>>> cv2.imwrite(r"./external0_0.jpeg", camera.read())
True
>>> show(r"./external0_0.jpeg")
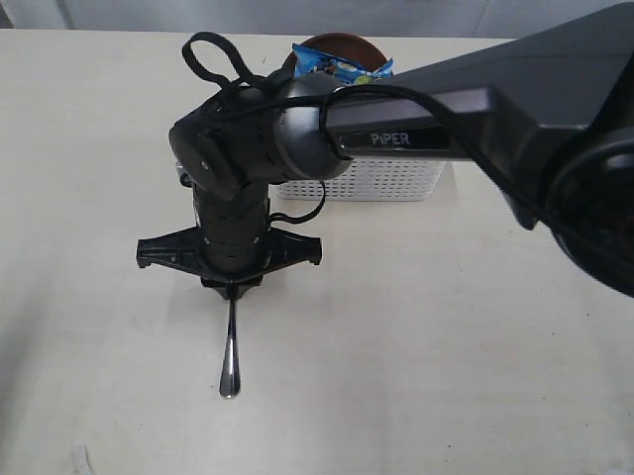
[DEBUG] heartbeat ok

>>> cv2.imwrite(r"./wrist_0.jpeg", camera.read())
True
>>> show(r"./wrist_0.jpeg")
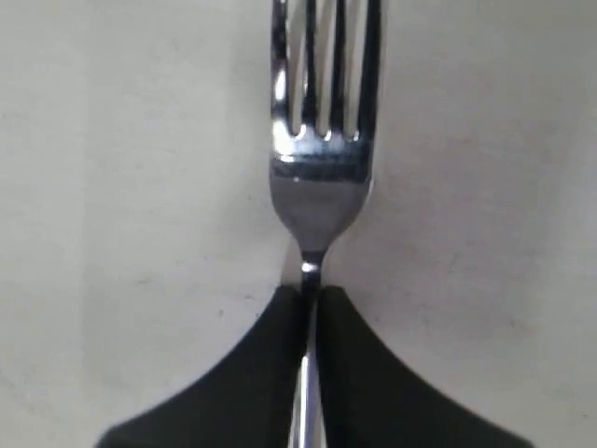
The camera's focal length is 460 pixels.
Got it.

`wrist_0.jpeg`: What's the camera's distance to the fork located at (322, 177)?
10.4cm.

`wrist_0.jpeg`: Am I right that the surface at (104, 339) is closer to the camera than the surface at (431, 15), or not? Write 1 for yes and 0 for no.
0

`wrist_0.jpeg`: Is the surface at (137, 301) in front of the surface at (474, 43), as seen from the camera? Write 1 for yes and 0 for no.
0

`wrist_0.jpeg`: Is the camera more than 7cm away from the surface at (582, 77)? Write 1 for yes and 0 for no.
1

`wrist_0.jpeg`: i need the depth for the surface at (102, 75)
11.7cm.

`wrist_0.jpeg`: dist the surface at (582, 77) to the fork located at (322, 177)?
6.3cm.

